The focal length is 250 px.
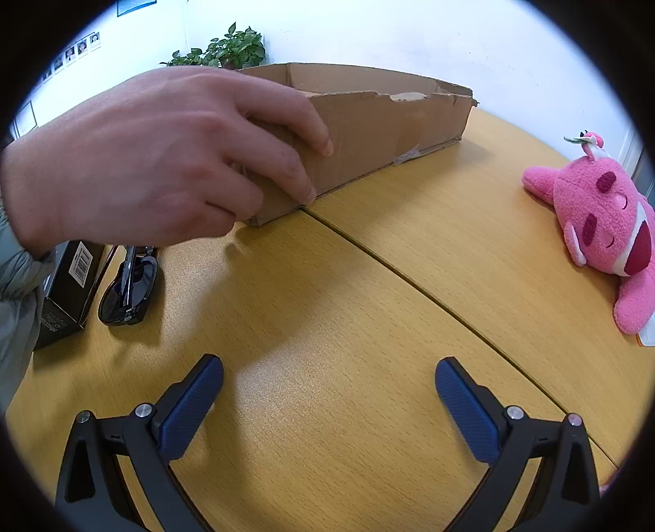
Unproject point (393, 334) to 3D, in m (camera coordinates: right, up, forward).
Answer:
(0.035, -0.028, 0.131)

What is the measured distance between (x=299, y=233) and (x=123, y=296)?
0.443ft

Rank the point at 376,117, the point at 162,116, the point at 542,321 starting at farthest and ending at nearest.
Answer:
the point at 376,117 → the point at 542,321 → the point at 162,116

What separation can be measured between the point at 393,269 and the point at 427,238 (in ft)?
0.141

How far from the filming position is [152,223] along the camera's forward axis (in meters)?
0.088

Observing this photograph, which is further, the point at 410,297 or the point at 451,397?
the point at 410,297

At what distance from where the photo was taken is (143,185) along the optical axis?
76 millimetres

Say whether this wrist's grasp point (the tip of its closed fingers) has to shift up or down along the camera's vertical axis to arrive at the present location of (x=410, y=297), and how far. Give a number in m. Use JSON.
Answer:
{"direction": "up", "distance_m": 0.027}

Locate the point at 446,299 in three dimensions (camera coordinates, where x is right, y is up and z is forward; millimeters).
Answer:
(73, -11, 143)

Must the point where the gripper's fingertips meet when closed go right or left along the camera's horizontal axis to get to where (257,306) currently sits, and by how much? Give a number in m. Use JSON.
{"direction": "left", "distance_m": 0.042}

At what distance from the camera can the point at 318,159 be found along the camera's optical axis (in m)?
0.169

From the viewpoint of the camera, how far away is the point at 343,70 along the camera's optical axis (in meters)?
0.352

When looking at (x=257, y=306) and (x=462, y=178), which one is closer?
(x=257, y=306)

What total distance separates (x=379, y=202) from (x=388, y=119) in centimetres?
8.0

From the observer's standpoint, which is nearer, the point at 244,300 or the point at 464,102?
the point at 244,300

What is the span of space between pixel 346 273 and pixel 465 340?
0.274 feet

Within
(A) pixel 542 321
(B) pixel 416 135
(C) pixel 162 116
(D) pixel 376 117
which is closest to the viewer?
(C) pixel 162 116

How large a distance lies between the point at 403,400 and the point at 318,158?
0.545ft

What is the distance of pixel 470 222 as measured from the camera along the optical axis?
0.188 m

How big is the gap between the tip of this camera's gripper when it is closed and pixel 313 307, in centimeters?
2.7

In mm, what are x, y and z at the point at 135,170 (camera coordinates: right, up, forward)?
(-78, 45, 71)

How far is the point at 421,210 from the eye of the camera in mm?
194

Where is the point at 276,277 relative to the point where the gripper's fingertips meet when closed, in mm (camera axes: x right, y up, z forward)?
(-33, 40, 24)

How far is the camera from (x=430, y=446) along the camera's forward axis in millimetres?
94

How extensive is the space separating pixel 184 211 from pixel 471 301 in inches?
6.58

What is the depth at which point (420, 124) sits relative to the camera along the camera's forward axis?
0.219 m

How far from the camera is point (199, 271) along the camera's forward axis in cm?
15.7
